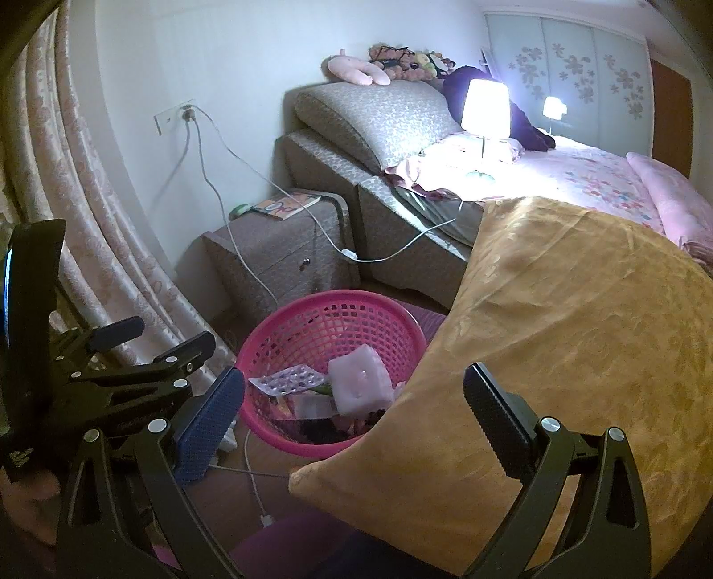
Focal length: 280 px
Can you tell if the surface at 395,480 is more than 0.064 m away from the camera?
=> yes
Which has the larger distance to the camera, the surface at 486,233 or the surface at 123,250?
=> surface at 123,250
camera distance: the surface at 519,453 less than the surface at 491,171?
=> yes
